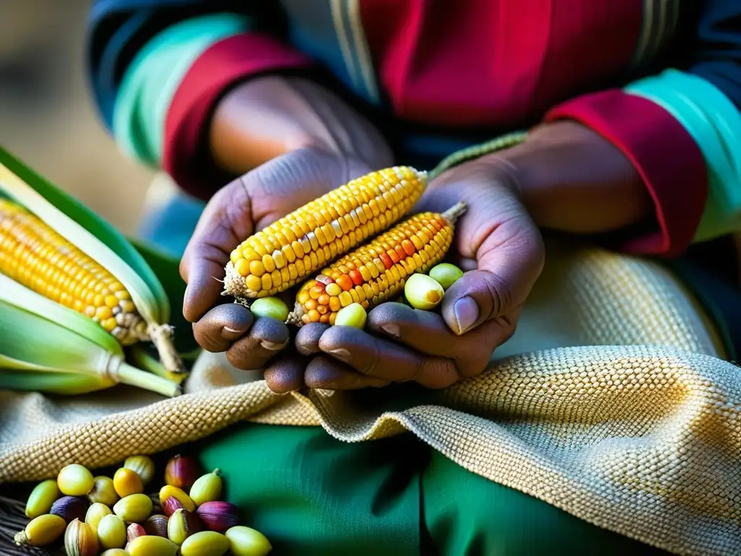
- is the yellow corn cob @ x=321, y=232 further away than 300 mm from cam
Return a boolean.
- true
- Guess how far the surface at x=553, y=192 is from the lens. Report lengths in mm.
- 703 mm
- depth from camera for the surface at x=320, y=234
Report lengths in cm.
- 61.6 cm
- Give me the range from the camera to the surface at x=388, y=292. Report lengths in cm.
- 61.8 cm
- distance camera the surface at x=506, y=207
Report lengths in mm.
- 654 mm
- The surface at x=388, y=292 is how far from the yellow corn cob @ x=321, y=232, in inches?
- 1.8 in
